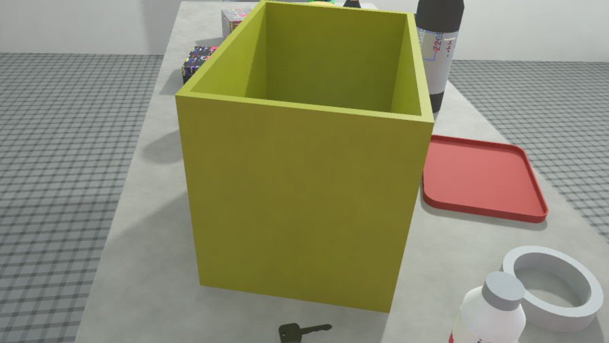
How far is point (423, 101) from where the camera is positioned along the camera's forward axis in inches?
14.25

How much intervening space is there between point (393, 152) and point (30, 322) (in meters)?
1.316

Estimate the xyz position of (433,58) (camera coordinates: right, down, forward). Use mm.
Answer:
(220, -193, 767)

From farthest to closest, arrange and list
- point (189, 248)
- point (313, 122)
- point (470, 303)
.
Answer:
1. point (189, 248)
2. point (470, 303)
3. point (313, 122)

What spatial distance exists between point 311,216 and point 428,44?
0.483 m

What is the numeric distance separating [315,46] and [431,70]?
0.266 metres

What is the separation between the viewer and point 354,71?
0.624m

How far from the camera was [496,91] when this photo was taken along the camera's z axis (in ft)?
8.905

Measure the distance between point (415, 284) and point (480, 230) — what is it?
0.452 ft

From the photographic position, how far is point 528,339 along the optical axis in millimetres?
440

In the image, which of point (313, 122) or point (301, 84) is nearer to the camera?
point (313, 122)

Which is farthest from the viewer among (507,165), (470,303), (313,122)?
(507,165)

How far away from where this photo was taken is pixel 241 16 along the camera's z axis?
1.052 m

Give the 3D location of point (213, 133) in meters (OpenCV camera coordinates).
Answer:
(-0.075, -0.031, 0.366)

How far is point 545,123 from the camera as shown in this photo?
239.7 centimetres

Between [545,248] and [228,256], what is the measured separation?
35.6cm

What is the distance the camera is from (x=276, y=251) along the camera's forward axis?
0.432 m

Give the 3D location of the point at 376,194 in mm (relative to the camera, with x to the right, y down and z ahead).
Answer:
(60, 20, 377)

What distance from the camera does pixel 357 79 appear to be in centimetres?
62.9

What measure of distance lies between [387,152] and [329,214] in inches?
3.19

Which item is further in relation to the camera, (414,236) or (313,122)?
(414,236)

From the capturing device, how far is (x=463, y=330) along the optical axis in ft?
1.249
